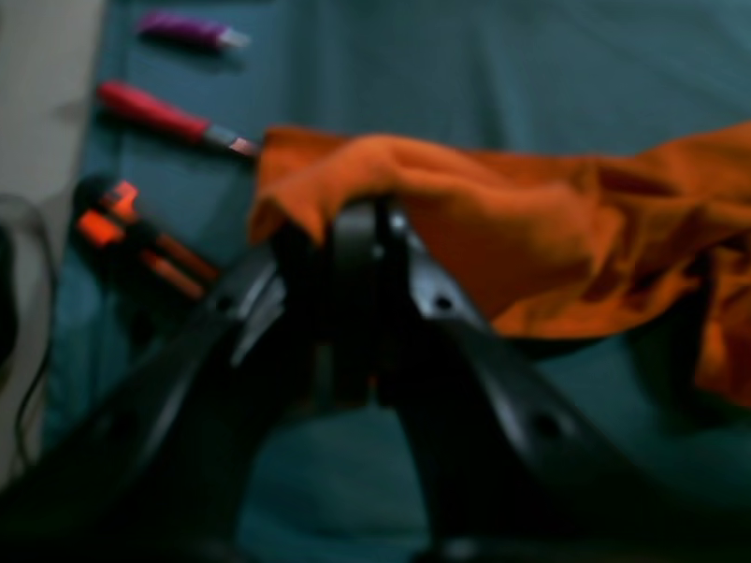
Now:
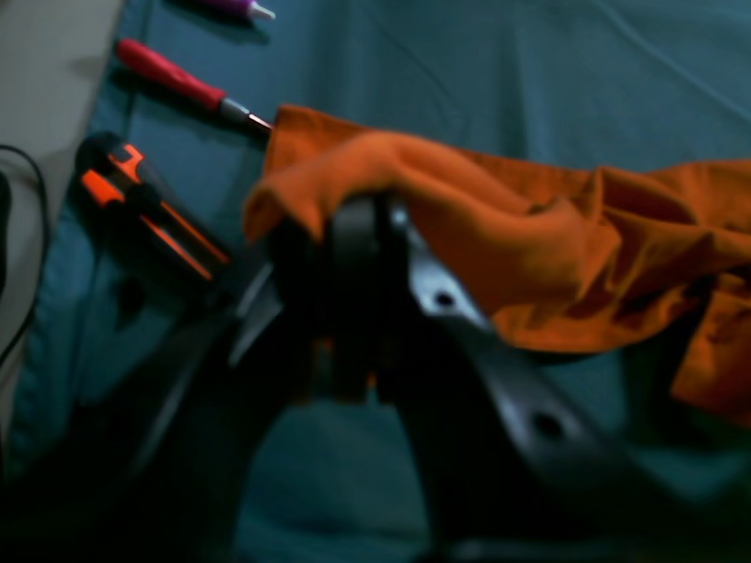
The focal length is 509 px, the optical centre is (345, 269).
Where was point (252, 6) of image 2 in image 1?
[223, 35]
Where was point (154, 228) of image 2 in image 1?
[157, 261]
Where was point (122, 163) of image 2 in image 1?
[119, 200]
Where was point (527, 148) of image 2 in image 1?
[509, 145]
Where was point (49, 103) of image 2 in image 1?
[40, 150]
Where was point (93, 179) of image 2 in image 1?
[91, 219]
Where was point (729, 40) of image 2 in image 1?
[691, 17]
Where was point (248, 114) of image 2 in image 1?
[233, 141]
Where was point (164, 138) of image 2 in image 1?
[154, 174]
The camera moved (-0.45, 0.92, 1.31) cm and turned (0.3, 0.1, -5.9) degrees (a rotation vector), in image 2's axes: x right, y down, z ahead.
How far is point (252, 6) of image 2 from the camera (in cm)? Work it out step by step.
Match in image 1: (223, 35)
Lens distortion: small
With the camera's turn undone = (223, 35) rotated by (-0.3, -0.1, 5.9) degrees = (247, 27)
Disparity in y = 27 − 6 = 21 px
Pixels from centre = 27 − 269 = -242 px
Depth = (focal length × move down − pixels from centre × move ahead) ÷ disparity = (509 × 0.92 − (-242) × 1.31) ÷ 21 = (468.28 − (-317.02)) ÷ 21 = 785.3 ÷ 21 = 37.4 cm
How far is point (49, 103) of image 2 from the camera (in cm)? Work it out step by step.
Match in image 1: (40, 150)
Lens distortion: small
With the camera's turn undone = (40, 150) rotated by (-0.3, -0.1, 5.9) degrees = (53, 122)
Disparity in y = 122 − 103 = 19 px
Pixels from centre = 122 − 269 = -147 px
Depth = (focal length × move down − pixels from centre × move ahead) ÷ disparity = (509 × 0.92 − (-147) × 1.31) ÷ 19 = (468.28 − (-192.57)) ÷ 19 = 660.85 ÷ 19 = 34.8 cm
